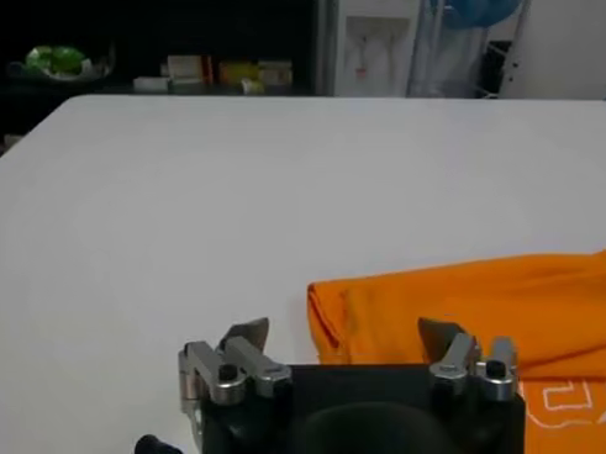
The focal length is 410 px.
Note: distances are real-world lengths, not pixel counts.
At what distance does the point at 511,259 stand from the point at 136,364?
0.888 feet

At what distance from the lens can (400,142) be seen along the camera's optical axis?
0.502 meters

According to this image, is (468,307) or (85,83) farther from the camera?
(85,83)

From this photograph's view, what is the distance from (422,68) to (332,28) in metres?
0.608

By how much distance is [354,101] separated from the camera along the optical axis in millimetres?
617

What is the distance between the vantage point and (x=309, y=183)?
41.6cm

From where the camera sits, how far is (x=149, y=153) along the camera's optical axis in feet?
1.515

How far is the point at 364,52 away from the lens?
150.1cm

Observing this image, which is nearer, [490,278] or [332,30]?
[490,278]

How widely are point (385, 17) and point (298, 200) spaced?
4.246 ft

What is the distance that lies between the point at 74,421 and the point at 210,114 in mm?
424

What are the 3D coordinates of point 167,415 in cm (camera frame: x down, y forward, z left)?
(10.1, 22.0, 7.2)

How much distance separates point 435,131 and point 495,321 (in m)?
0.329

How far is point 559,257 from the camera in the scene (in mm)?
305

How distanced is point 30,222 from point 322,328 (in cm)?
26.8

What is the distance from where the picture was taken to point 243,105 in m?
0.587

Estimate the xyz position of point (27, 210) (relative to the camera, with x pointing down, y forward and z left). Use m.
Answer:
(-0.015, 0.369, 0.241)

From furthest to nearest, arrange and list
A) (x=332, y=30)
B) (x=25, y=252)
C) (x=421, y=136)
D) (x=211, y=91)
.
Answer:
1. (x=211, y=91)
2. (x=332, y=30)
3. (x=421, y=136)
4. (x=25, y=252)

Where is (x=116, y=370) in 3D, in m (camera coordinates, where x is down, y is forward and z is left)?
(0.084, 0.242, 0.108)

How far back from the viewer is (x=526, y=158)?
1.558 ft

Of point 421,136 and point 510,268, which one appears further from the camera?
point 421,136

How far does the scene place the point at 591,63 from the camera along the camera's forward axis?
75.22 inches

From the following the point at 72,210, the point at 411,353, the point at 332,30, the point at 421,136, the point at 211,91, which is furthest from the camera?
the point at 211,91
